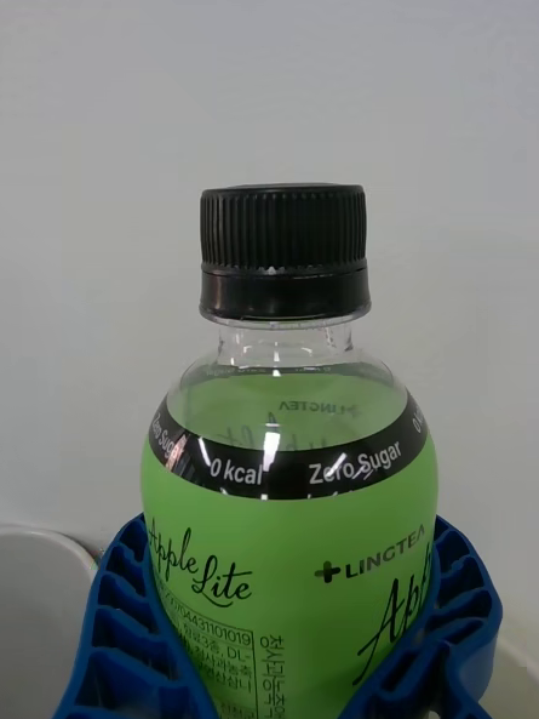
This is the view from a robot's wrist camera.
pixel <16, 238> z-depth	10 inches
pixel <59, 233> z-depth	9 inches
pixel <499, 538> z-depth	9 inches
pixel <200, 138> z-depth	9 inches
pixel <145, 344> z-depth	10 inches
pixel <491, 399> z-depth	9 inches
